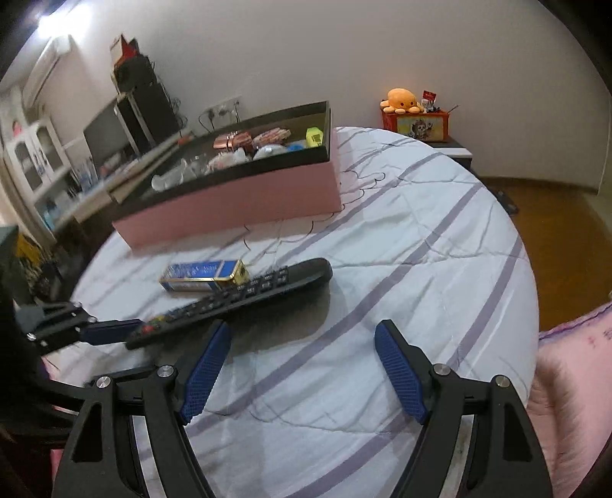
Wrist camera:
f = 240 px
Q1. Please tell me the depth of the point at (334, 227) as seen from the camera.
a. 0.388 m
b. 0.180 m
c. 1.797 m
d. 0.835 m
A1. b

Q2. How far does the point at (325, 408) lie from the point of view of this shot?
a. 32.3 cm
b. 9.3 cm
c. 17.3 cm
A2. b

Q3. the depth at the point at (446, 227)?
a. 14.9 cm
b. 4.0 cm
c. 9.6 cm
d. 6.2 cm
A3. a

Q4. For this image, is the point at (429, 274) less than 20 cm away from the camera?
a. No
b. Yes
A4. b

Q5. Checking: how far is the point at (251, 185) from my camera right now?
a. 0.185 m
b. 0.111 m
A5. a

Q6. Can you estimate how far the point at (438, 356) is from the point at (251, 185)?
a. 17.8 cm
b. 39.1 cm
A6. a

